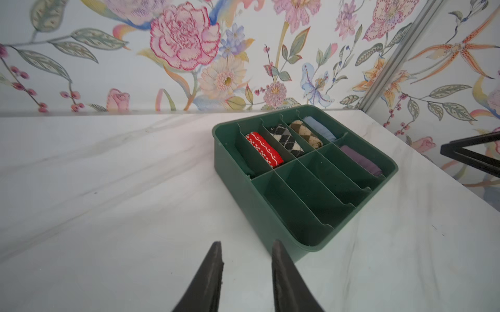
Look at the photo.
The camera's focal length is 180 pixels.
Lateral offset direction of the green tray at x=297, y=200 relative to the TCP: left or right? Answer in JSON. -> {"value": "right"}
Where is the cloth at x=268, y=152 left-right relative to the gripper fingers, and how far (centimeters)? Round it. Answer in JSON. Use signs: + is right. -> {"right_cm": 4}
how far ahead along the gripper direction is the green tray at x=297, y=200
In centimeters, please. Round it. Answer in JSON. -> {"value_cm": 14}
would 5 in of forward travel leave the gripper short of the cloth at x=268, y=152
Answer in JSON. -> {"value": true}
